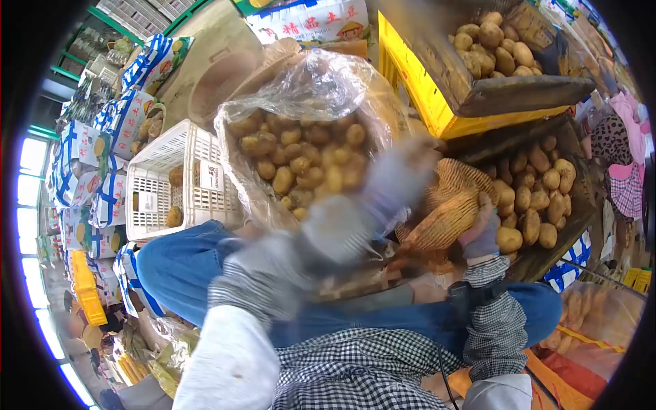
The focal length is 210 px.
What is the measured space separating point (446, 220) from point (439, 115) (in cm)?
23.3

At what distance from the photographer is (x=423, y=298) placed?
1.561 feet

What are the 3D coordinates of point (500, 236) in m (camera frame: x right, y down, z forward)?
(0.488, 0.097, 0.501)

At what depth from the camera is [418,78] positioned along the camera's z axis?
0.426 m

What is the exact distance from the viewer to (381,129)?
0.432 metres

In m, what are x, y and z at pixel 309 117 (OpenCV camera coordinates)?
(-0.086, -0.240, 0.540)

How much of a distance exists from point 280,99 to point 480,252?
0.592 metres

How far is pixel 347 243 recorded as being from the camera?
22.8cm

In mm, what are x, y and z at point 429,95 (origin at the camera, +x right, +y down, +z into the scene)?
(208, -256, 412)

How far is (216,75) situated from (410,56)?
35.73 inches

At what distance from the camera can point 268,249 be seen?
0.752 feet

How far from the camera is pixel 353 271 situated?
0.625 m

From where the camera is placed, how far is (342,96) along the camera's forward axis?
51.1 cm

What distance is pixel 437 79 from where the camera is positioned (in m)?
0.318

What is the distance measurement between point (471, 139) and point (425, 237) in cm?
40.1

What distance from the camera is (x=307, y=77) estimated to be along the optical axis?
0.516 m
